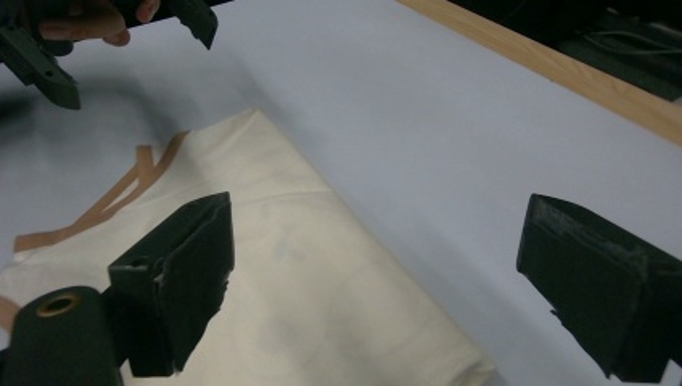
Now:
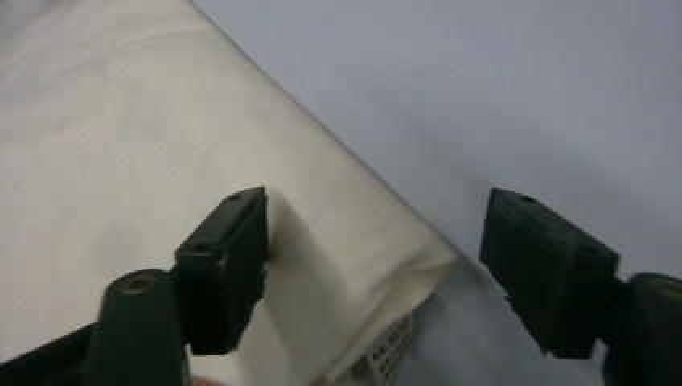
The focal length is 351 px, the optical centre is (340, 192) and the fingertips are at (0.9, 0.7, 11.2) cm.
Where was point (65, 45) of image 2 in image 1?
[232, 184]
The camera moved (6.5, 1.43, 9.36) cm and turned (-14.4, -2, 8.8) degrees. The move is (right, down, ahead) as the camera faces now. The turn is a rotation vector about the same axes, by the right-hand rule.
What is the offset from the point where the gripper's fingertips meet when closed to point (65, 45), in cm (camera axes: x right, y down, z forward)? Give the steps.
Match in image 1: (232, 184)
Lens distortion: small
Without the rotation = (232, 184) rotated by (14.4, 2, -8.8) degrees = (235, 111)
Shift in x = 235 - 65 = 170 px
Pixels from centre = 235 - 340 = -105 px
Depth = (focal length * move right - pixels from centre * move ahead) / shift = (351 * 6.5 - (-105) * 9.36) / 170 = (2281.5 - (-982.8)) / 170 = 3264.3 / 170 = 19.2 cm
Right of the camera ≈ -15.2 cm
Down from the camera ≈ -8.1 cm
From the fingertips = (right, down, depth) - fingertips = (-15.2, -8.1, 19.2) - (0.9, 0.7, 11.2) = (-16.1, -8.8, 8.0) cm
Between the fingers? no
